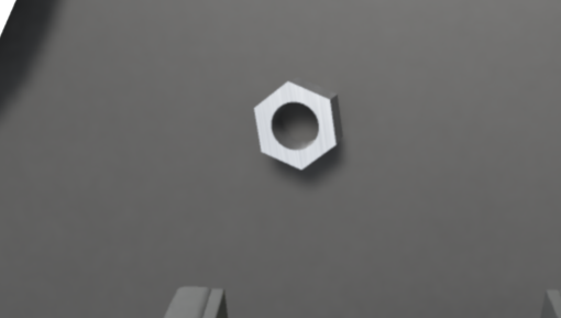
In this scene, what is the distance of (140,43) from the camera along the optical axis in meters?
0.218

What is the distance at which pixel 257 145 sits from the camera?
215mm

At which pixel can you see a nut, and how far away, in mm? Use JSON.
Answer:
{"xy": [279, 136], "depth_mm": 202}

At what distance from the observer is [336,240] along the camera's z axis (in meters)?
0.216

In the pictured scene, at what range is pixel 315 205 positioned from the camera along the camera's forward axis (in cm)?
21.5

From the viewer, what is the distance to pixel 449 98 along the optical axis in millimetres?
192

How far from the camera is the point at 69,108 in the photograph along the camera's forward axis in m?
0.232

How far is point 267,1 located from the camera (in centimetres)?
20.1

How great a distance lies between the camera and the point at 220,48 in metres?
0.210
